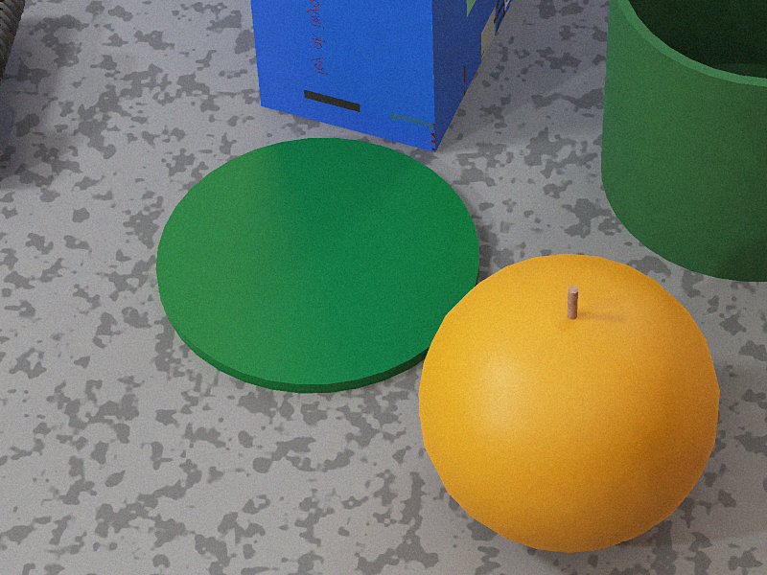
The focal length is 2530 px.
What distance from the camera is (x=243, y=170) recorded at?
747 mm

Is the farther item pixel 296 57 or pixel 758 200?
pixel 296 57

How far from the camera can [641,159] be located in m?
0.704

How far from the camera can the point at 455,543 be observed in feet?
2.181

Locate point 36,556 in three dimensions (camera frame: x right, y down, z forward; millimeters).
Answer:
(-91, 71, 667)

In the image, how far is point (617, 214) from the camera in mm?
734

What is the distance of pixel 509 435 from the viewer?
61.5cm

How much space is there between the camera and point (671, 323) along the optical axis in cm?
62.9

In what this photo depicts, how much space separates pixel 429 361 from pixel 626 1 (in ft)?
0.381

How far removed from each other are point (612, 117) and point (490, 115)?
60mm

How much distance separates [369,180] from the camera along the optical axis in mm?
742

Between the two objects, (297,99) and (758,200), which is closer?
(758,200)

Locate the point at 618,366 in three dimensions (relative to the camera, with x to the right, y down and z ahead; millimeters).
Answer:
(57, 19, 615)

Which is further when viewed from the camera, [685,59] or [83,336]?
[83,336]

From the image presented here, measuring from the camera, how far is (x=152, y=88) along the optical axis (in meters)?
0.775

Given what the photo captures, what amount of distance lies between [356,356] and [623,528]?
10.6cm

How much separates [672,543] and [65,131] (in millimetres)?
230
